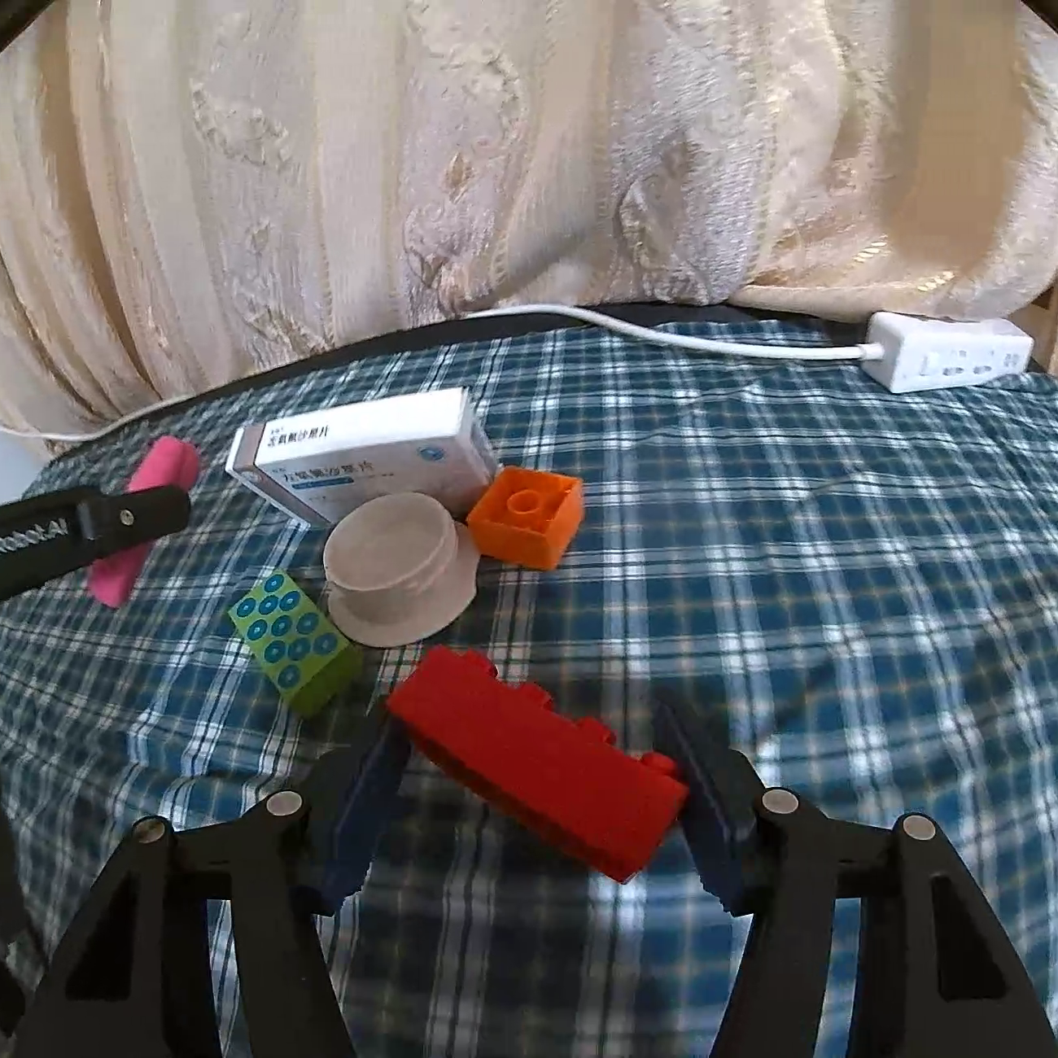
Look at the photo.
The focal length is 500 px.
Which way do you tap the white power strip at (924,354), left or right in this view, to open the gap between it and the white cap at (400,563)? -> right
If a printer prints this photo starting from its bottom edge, which of the white power strip at (924,354) or the white cap at (400,563) gets printed first? -> the white cap
Which side edge of the image is the white power strip at (924,354) close to, right or left? -> right
If objects in the photo were listed from top to bottom, which of the white power strip at (924,354) or the white cap at (400,563) would come earlier? -> the white power strip
